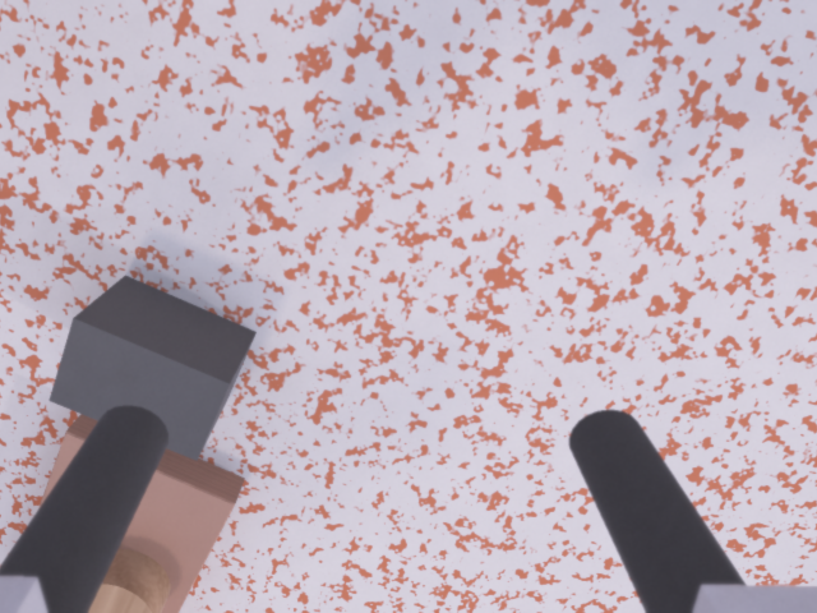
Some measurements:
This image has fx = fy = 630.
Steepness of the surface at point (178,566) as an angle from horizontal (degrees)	0
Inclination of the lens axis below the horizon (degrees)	67
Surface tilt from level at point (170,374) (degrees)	0
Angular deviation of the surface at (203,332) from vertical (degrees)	0
